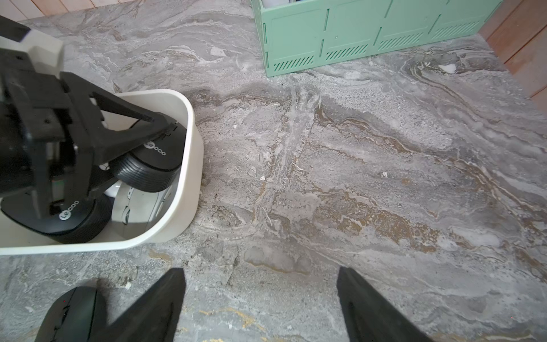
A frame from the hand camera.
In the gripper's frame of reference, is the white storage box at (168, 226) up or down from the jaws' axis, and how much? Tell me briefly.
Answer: You'd move 3.2 centimetres down.
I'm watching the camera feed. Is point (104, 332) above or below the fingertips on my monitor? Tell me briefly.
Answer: Point (104, 332) appears below the fingertips in the photo.
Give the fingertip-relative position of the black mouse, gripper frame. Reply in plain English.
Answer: Should be 17.8 centimetres to the left, 11.2 centimetres down and 3.8 centimetres forward.
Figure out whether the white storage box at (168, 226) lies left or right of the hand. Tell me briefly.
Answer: That's left.
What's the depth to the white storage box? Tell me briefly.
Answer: The white storage box sits about 17.2 centimetres away.
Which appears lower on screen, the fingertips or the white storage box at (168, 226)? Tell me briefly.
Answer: The fingertips are lower in the photo.
